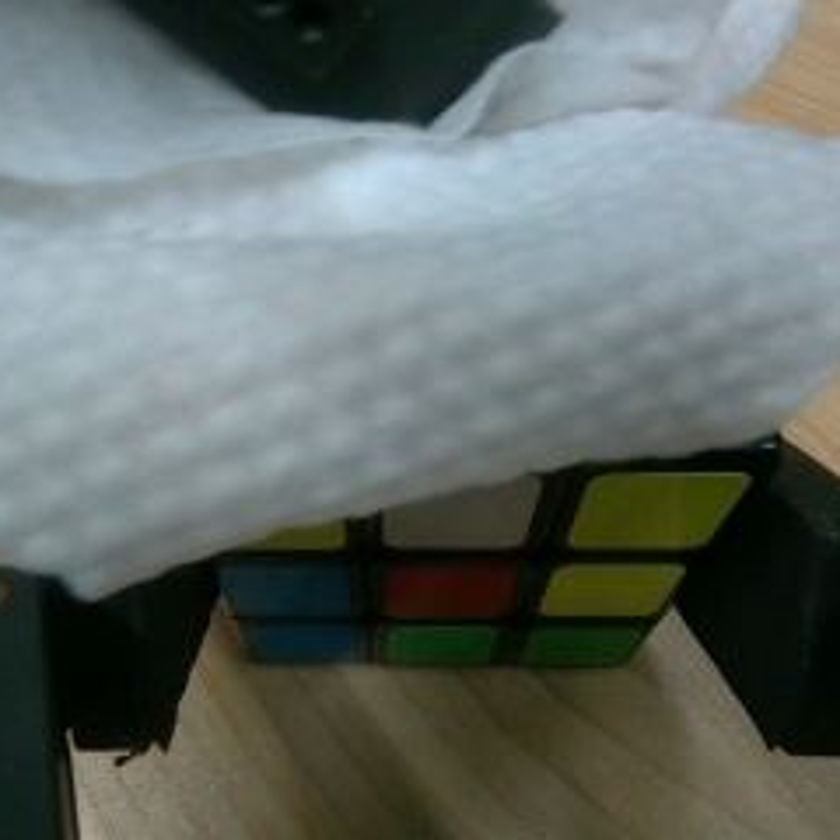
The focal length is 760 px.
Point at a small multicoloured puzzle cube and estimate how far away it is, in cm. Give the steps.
Position in the image: (481, 586)
Edges: (235, 618), (696, 550)
Span in the image = √((696 − 235)² + (618 − 550)²) = 466 px
Physical span ≈ 5.0 cm
Depth = focal length × physical span ÷ span in the image = 760 × 5.0 ÷ 466 = 8.2 cm
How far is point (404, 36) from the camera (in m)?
0.067
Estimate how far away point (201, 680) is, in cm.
11.1
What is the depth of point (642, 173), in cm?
6.2
